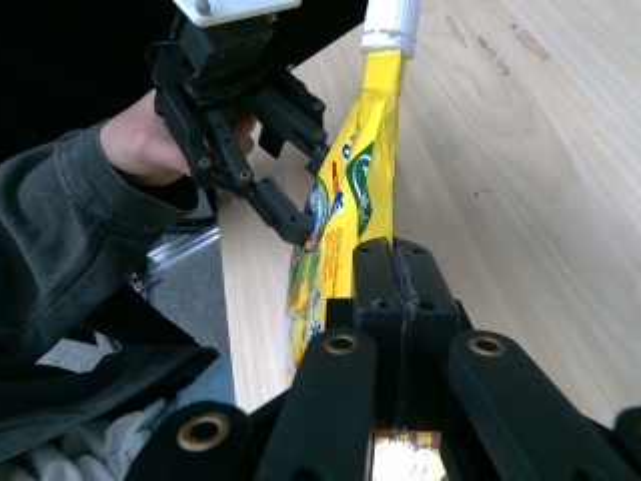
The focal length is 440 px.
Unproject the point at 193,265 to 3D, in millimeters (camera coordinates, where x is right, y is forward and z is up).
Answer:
(-395, 1382, -78)

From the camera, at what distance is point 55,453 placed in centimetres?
39.6

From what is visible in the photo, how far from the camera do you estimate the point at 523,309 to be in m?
0.228

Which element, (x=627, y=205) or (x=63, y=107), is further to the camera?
(x=63, y=107)

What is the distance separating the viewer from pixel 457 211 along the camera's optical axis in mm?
274

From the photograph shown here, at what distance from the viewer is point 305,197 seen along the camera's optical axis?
35.2 centimetres

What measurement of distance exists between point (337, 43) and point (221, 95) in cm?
21.1

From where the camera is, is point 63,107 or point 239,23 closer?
point 239,23

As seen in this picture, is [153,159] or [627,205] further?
[153,159]

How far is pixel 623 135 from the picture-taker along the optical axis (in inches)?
9.42

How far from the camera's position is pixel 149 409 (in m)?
0.459

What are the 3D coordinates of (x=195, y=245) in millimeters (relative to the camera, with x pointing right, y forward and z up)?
(-399, 1418, -16)

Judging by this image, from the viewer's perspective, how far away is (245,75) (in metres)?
0.262

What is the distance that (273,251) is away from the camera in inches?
13.53

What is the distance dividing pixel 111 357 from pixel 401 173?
415mm

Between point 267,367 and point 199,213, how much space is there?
48.34 inches

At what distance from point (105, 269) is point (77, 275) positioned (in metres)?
0.022
